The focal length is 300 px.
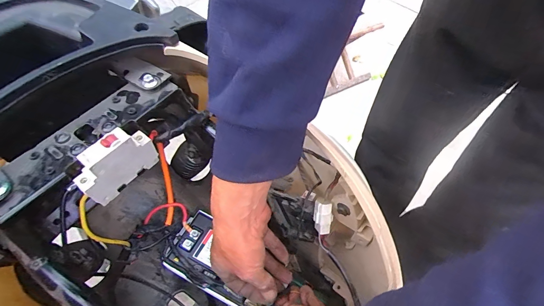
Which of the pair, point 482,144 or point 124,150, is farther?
point 482,144

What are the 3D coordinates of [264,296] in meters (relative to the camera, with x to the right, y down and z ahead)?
(-0.009, 0.165, 0.348)

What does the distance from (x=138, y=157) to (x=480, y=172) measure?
457mm

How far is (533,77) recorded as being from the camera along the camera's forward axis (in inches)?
13.88

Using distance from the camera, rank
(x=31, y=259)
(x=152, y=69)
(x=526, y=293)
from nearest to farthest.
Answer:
1. (x=526, y=293)
2. (x=31, y=259)
3. (x=152, y=69)

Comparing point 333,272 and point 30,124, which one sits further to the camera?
point 333,272

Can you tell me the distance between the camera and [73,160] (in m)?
0.280

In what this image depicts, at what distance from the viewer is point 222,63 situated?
8.80 inches

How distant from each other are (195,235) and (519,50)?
460 mm

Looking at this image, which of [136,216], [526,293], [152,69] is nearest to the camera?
[526,293]

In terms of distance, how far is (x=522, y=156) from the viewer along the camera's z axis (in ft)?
1.261

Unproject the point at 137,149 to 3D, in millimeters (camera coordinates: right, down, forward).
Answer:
(-135, -3, 303)

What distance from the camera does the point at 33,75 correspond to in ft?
0.892

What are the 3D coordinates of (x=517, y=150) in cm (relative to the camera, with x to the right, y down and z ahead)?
(31.5, -0.3, 38.9)

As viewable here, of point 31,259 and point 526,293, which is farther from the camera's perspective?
point 31,259

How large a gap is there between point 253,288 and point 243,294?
0.043 feet

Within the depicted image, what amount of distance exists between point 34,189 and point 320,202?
29.3cm

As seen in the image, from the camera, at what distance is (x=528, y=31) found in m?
0.337

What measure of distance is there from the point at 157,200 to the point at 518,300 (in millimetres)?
412

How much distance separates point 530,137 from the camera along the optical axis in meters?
0.373

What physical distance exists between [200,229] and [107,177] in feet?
0.543

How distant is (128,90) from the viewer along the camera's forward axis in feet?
1.077

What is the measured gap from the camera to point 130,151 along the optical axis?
0.973 feet
